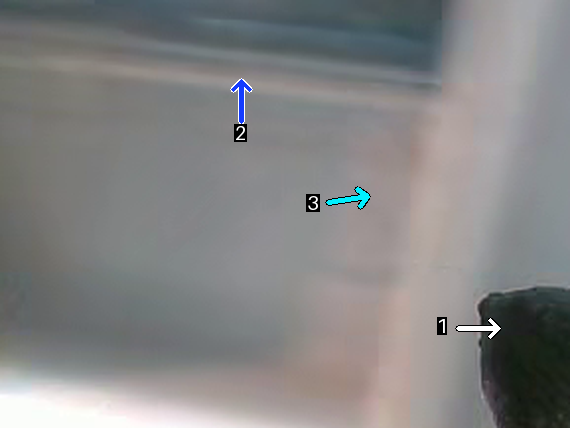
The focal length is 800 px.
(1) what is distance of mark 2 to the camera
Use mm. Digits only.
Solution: 427
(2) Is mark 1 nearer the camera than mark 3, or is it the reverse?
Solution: mark 1
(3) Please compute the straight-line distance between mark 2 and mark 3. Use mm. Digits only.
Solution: 101
